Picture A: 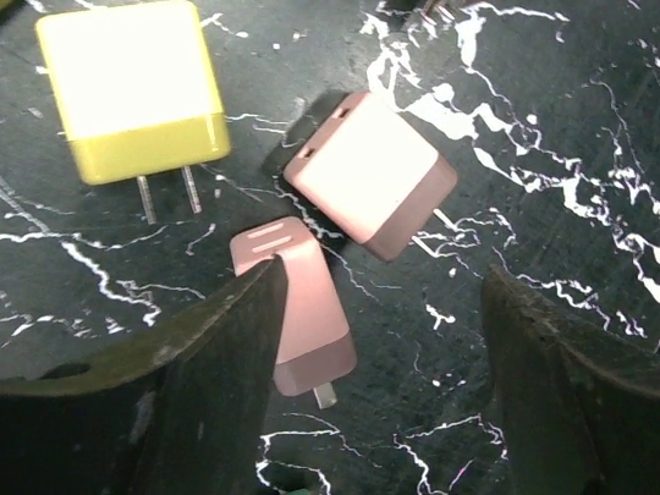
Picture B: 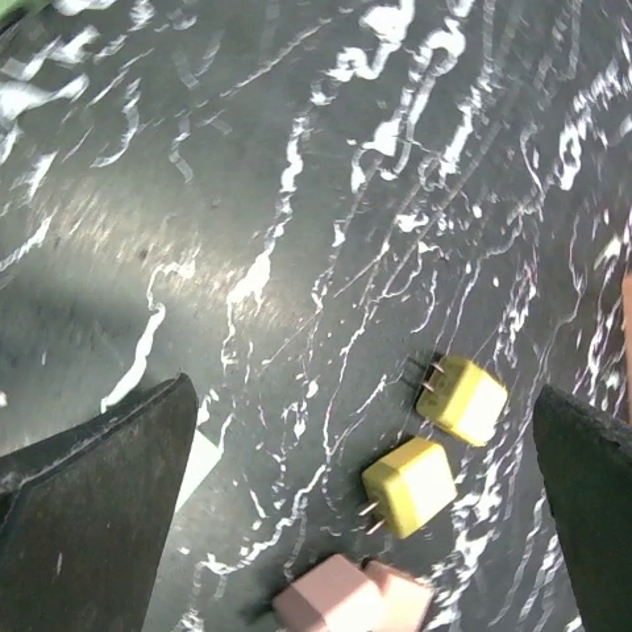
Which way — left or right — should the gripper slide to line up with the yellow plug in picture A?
left

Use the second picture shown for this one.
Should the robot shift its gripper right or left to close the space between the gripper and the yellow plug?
right

